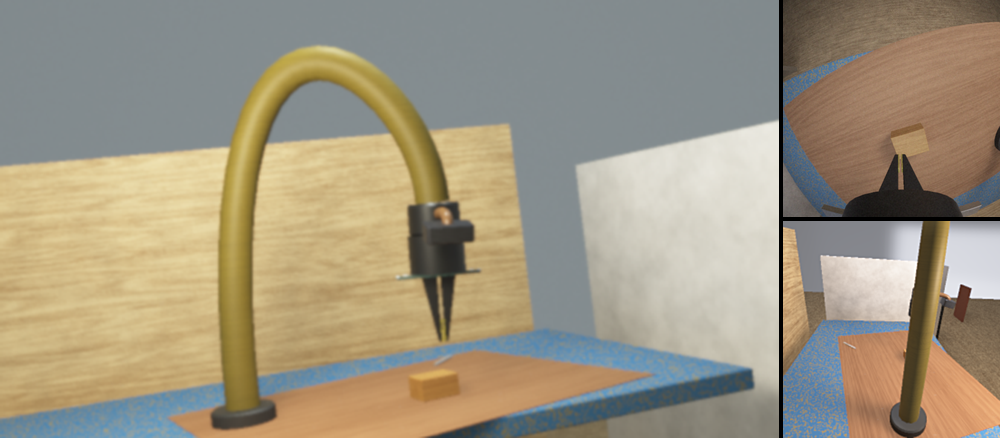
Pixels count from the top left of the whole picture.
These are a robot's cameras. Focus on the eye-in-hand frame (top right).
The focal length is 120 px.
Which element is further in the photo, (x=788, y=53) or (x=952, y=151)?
(x=788, y=53)

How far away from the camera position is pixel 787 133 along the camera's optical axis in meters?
0.239

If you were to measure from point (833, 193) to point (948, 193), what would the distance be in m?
0.325

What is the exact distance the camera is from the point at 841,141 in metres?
0.235

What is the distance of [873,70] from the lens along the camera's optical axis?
206 mm

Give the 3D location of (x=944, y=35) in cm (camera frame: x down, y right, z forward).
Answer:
(-13.6, 9.4, 18.8)

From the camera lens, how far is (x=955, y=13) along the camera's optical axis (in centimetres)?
85.5

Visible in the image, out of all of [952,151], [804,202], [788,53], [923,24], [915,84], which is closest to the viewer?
[915,84]

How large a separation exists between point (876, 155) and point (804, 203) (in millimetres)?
521

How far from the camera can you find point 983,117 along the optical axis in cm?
21.7

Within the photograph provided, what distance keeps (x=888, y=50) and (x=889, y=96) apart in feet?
0.266

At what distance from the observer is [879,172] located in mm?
248

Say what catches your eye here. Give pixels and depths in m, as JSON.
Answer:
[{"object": "block", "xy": [910, 140], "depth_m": 0.197}]

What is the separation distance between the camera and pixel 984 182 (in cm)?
26.0

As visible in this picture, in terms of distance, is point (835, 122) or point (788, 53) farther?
point (788, 53)

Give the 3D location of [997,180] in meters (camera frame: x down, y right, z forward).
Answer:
(0.246, 0.354, 0.261)

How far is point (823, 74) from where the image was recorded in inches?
8.25

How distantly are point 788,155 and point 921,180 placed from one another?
364mm
